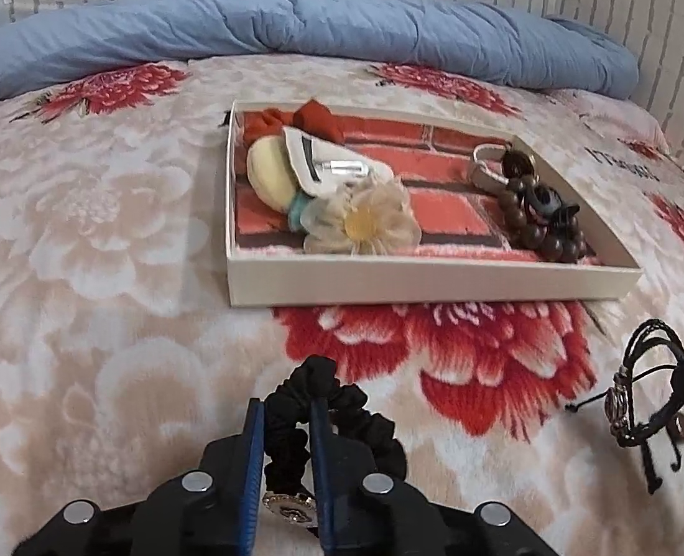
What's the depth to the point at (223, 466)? 76 mm.
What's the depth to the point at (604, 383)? 205 mm.
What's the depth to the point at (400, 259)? 193 mm.
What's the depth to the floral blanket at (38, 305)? 171 mm.
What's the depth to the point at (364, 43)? 668 mm.
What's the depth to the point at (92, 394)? 145 mm.
